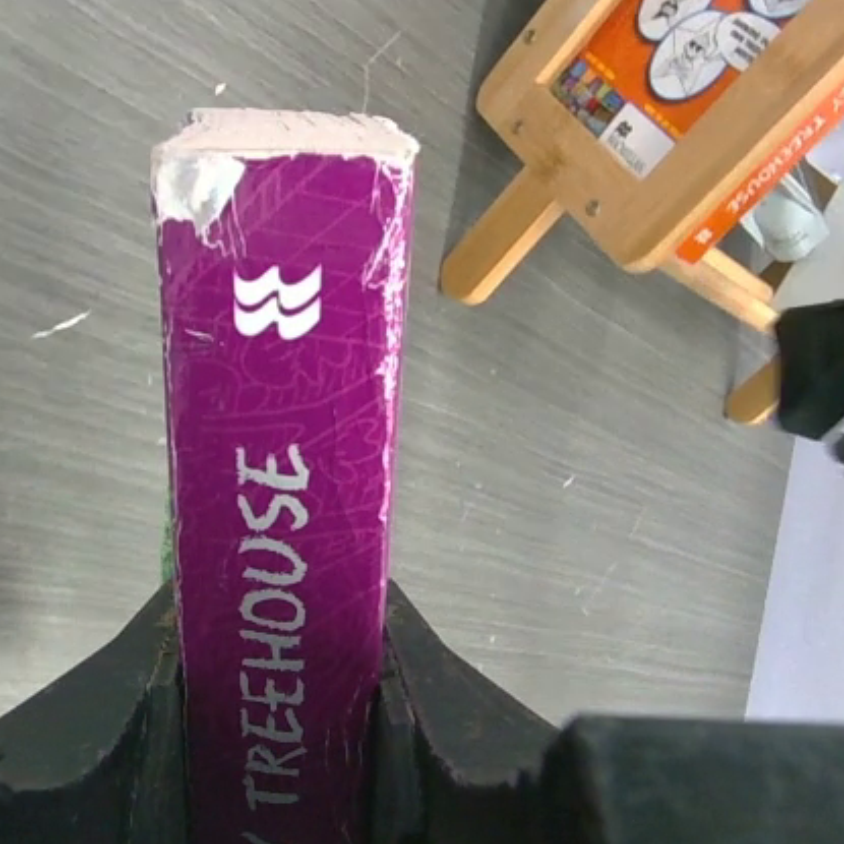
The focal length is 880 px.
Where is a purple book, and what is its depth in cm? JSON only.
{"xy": [283, 184], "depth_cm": 7.5}
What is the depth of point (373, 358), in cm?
8.2
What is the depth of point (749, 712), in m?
0.753
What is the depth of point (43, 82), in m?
0.313
